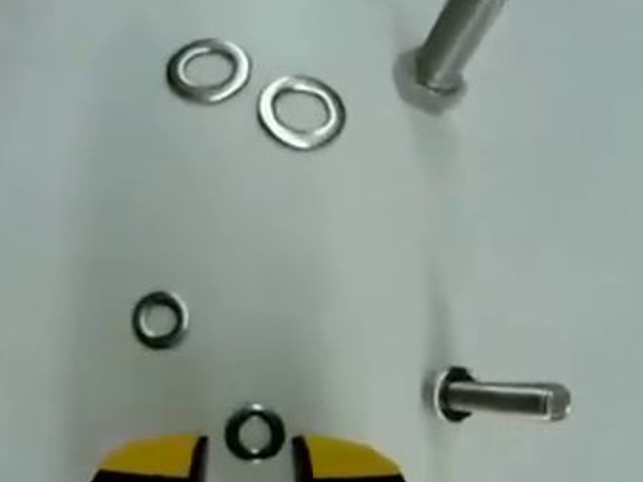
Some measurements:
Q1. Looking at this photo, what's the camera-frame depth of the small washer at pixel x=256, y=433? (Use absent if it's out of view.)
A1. 117 mm.

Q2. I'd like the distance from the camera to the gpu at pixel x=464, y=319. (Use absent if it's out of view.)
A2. absent

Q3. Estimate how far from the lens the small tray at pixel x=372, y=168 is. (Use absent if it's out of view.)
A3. absent

